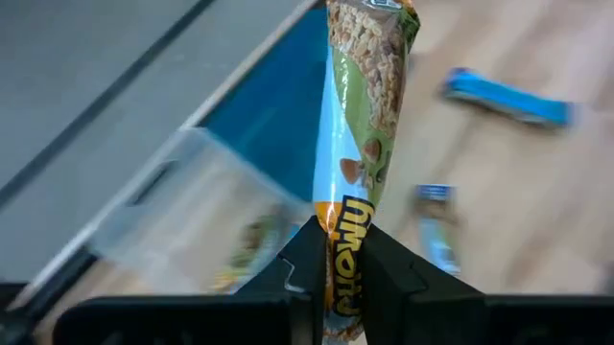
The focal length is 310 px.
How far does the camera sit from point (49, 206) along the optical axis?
4.371 feet

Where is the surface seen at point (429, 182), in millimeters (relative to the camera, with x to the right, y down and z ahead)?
(128, 8, 331)

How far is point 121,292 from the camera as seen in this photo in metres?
0.33

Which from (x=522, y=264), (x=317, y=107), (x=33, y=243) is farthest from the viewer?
(x=33, y=243)

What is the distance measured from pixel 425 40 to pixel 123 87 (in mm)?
1565

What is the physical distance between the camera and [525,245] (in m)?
0.30

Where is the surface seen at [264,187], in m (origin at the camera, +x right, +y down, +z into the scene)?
(-0.051, 0.013, 0.349)

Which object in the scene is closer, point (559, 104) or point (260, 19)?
point (559, 104)

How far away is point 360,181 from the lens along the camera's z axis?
9.2cm

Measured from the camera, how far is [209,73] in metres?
1.45

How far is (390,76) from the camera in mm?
96

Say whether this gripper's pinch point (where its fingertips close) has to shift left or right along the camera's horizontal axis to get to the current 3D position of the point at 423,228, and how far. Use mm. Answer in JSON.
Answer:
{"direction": "right", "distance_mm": 106}

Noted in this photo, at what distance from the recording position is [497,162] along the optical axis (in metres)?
0.33

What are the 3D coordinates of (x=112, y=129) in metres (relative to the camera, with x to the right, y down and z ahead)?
(-0.907, -0.209, 1.418)

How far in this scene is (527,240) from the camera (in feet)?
0.99

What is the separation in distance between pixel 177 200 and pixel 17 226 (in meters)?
1.48

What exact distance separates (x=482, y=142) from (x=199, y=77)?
138.7 centimetres

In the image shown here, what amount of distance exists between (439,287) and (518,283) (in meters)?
0.30

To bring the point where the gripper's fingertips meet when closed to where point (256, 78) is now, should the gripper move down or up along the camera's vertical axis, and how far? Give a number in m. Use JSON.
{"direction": "up", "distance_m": 0.123}

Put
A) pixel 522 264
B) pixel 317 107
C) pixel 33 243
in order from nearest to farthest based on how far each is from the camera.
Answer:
pixel 522 264 → pixel 317 107 → pixel 33 243

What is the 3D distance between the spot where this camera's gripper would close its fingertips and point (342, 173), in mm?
26

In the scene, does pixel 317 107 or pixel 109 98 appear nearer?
pixel 317 107

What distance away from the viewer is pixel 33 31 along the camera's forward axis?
1667 millimetres

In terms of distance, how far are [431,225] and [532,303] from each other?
298mm

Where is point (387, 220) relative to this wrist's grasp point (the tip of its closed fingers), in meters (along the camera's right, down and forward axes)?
(0.071, 0.028, 0.214)

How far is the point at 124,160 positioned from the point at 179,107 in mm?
336

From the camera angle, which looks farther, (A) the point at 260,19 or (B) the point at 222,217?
(A) the point at 260,19
